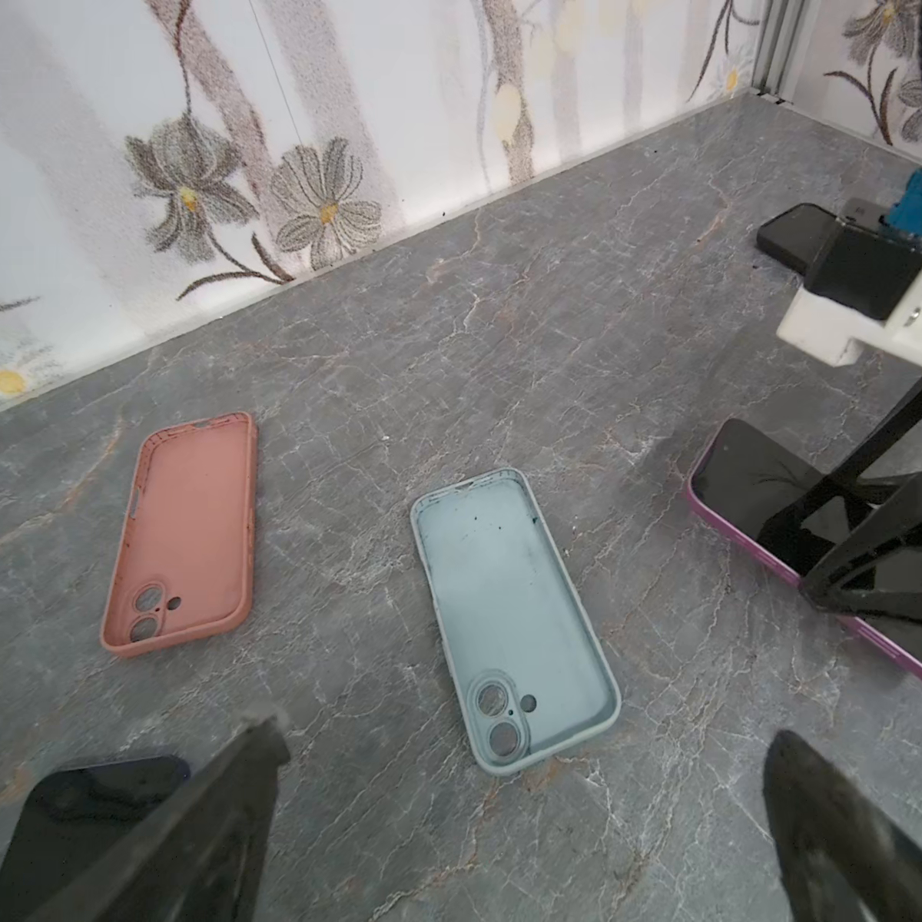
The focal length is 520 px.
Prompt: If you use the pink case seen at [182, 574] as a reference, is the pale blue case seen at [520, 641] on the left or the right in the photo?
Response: Right

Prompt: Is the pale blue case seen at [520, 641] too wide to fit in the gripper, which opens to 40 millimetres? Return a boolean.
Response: True

